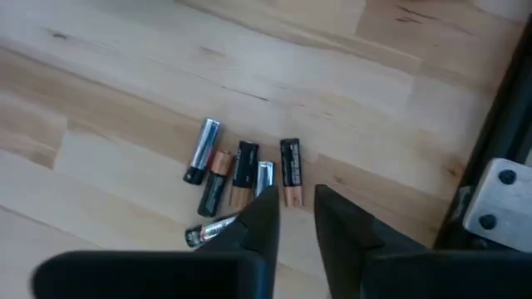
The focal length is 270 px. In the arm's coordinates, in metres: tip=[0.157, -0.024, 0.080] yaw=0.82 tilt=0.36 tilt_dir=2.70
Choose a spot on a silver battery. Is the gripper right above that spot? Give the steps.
Silver battery: pixel (267, 165)
Spot straight below the gripper: (297, 177)
Error right in the picture ≈ -0.021 m
Error up in the picture ≈ 0.008 m
Picture right, in the arm's axes = (cos(yaw), sin(yaw)) = (cos(0.82), sin(0.82)) = (0.682, 0.731)
Picture up, in the arm's axes = (-sin(yaw), cos(yaw)) = (-0.731, 0.682)
Move = error right × picture right + error up × picture up = -0.021 × (0.682, 0.731) + 0.008 × (-0.731, 0.682) = (-0.020, -0.010) m
Goal = tip + move = (0.157, -0.024) + (-0.020, -0.010) = (0.137, -0.034) m
Distance to move = √((-0.020)² + (-0.010)²) = 0.022 m
Lined up (within 0.02 m)? 0.022 ≥ 0.02, so no
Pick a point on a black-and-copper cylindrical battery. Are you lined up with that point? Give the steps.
Black-and-copper cylindrical battery: pixel (222, 160)
Spot straight below the gripper: (297, 177)
Error right in the picture ≈ -0.053 m
Error up in the picture ≈ 0.011 m
Picture right, in the arm's axes = (cos(yaw), sin(yaw)) = (cos(0.82), sin(0.82)) = (0.682, 0.731)
Picture up, in the arm's axes = (-sin(yaw), cos(yaw)) = (-0.731, 0.682)
Move = error right × picture right + error up × picture up = -0.053 × (0.682, 0.731) + 0.011 × (-0.731, 0.682) = (-0.044, -0.031) m
Goal = tip + move = (0.157, -0.024) + (-0.044, -0.031) = (0.113, -0.055) m
Distance to move = √((-0.044)² + (-0.031)²) = 0.054 m
Lined up (within 0.02 m)? 0.054 ≥ 0.02, so no
